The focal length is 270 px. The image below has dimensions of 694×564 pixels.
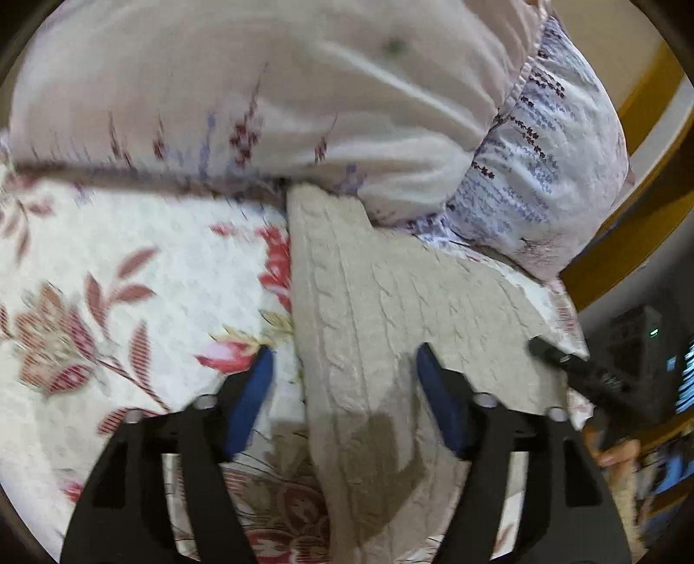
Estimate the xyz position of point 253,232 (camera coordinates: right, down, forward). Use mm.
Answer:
(-68, -38, 187)

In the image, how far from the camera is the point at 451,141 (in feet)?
0.685

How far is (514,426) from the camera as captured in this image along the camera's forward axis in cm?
6.3

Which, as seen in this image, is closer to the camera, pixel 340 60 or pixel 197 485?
pixel 197 485

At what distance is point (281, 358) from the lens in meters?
0.144

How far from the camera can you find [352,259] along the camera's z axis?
0.590 ft

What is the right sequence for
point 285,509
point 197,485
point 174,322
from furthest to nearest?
point 174,322 > point 285,509 > point 197,485

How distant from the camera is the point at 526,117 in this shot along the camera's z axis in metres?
0.219

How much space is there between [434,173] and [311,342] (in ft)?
0.588

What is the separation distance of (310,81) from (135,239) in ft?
0.498

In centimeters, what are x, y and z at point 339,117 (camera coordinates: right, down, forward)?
(-0.4, -11.1, 15.2)

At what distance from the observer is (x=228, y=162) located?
157mm

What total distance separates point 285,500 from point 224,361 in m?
0.082

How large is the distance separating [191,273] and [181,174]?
80 millimetres

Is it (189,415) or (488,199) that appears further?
(488,199)

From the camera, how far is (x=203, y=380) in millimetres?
116

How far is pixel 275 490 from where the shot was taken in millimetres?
102
